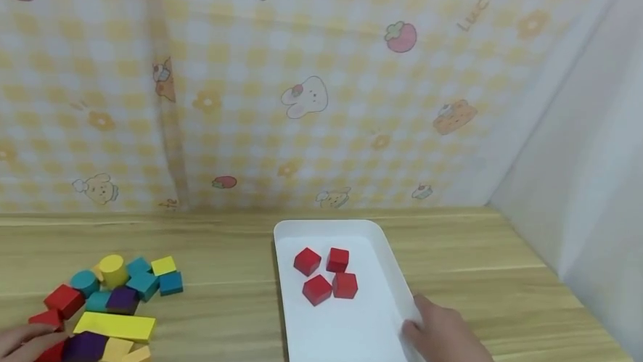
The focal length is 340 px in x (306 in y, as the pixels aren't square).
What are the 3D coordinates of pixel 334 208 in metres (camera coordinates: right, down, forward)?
(0.023, 0.058, 0.663)

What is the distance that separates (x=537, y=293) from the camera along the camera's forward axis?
1.966 ft

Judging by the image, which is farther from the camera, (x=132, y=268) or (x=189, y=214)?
(x=189, y=214)

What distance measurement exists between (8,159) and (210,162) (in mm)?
286

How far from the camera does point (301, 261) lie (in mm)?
530

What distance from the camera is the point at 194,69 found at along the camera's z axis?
37.6cm

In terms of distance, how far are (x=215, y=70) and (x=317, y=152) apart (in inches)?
8.66

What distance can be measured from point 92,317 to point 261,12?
454 mm

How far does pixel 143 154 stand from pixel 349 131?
1.030 feet

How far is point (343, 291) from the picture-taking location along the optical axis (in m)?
0.507

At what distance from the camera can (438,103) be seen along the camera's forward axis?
1.790 ft

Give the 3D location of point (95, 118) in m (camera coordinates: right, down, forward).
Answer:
(-0.299, -0.093, 0.416)

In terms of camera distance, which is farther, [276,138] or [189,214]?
[189,214]

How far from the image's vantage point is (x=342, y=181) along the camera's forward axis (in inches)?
24.12

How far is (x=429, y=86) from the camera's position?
20.33 inches

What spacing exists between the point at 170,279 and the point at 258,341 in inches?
6.10

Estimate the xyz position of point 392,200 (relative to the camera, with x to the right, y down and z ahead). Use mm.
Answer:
(139, 43, 692)

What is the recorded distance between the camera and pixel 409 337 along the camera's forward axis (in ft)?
1.509

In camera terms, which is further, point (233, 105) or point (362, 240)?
point (362, 240)

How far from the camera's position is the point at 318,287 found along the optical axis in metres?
0.492

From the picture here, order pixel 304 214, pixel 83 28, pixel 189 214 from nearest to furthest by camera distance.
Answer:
pixel 83 28 → pixel 189 214 → pixel 304 214

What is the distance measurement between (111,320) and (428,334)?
0.388m

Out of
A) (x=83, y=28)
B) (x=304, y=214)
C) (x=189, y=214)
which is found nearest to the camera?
(x=83, y=28)
